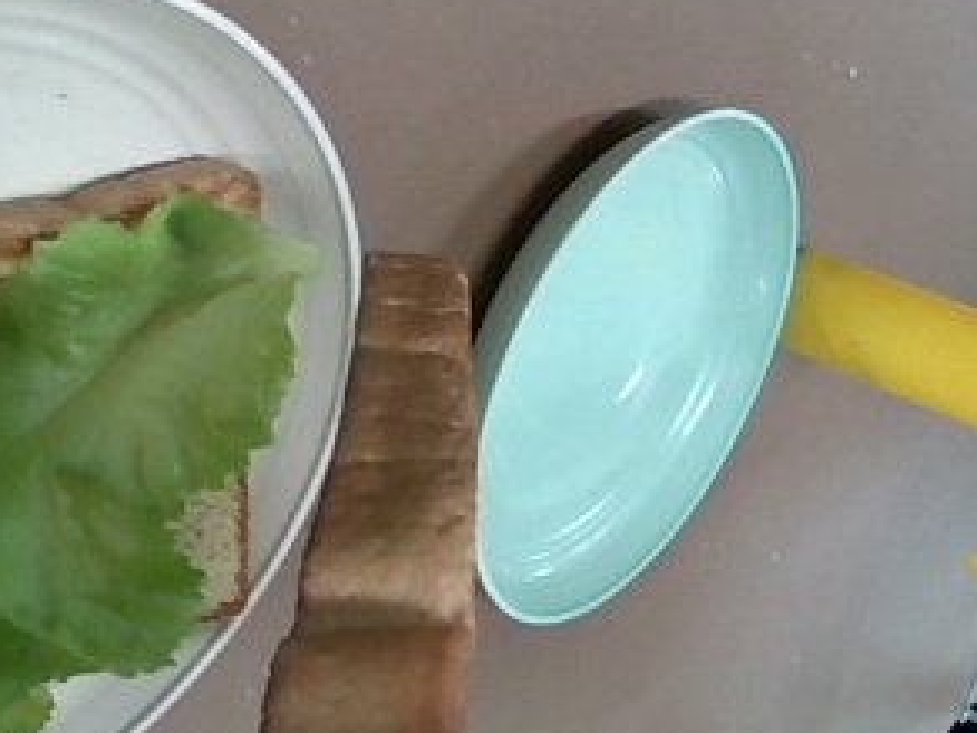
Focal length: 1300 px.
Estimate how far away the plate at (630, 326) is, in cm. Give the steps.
Actual size ≈ 19.7 cm
Opposite edges: (508, 610), (730, 111)
Apparent size = √((730 − 508)² + (610 − 111)²) = 546 px
Depth = focal length × actual size ÷ apparent size = 1300 × 19.7 ÷ 546 = 46.9 cm
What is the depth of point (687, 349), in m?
0.54
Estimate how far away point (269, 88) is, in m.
0.29
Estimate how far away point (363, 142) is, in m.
0.35
